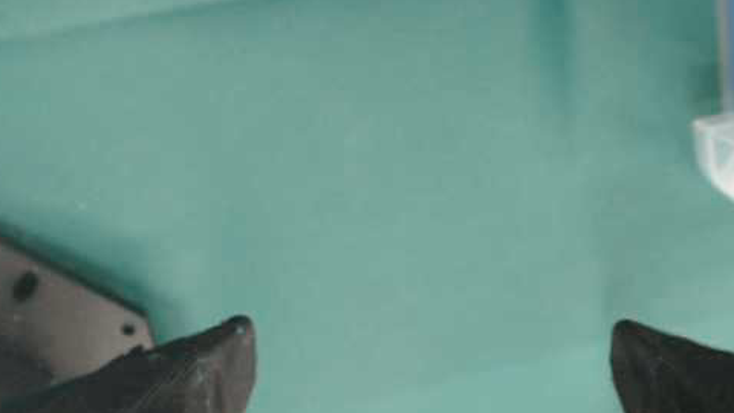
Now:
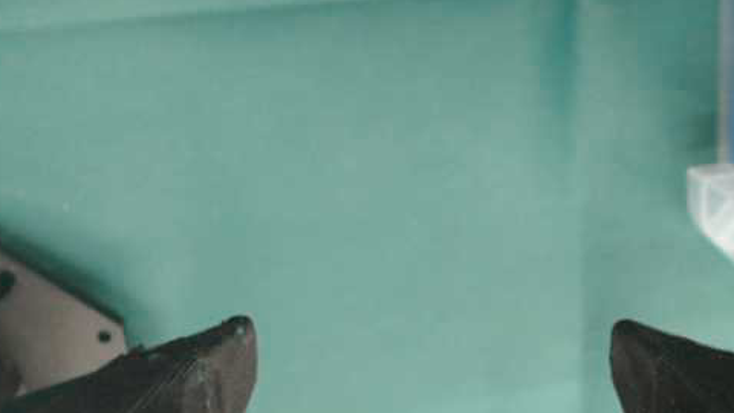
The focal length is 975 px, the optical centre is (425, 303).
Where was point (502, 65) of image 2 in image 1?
[497, 32]
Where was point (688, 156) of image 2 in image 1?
[694, 108]
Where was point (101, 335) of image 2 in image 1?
[126, 329]
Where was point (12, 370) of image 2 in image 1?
[43, 368]
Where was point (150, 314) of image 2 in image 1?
[172, 306]
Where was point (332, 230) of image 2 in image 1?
[342, 210]
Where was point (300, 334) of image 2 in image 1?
[320, 315]
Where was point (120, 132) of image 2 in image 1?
[127, 129]
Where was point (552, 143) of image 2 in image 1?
[554, 106]
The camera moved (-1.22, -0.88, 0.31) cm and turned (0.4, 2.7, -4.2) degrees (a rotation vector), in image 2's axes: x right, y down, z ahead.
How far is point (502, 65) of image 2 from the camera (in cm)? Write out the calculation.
Match in image 1: (497, 32)
Lens distortion: small
With the camera's turn undone = (497, 32) rotated by (-0.4, -2.7, 4.2) degrees = (470, 44)
Parallax in x = 470 - 502 = -32 px
Pixels from centre = 470 - 425 = 45 px
Depth = (focal length * move right - pixels from centre * move ahead) / parallax = (975 * (-1.22) - 45 * 0.31) / (-32) = (-1189.5 - 13.95) / (-32) = -1203.45 / (-32) = 37.6 cm
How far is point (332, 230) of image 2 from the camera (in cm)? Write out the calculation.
Match in image 1: (342, 210)
Lens distortion: small
With the camera's turn undone = (342, 210) rotated by (-0.4, -2.7, 4.2) degrees = (302, 209)
Parallax in x = 302 - 332 = -30 px
Pixels from centre = 302 - 425 = -123 px
Depth = (focal length * move right - pixels from centre * move ahead) / parallax = (975 * (-1.22) - (-123) * 0.31) / (-30) = (-1189.5 - (-38.13)) / (-30) = -1151.37 / (-30) = 38.4 cm
